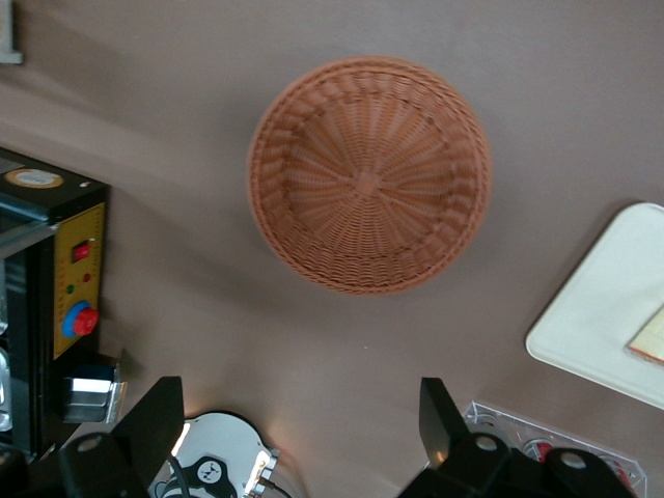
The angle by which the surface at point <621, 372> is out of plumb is 89°.
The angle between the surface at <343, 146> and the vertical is 88°.
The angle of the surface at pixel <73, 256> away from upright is 2°.
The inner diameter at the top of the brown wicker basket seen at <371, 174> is 11 inches.
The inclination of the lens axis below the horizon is 66°.
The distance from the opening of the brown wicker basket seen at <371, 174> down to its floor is 2 inches.
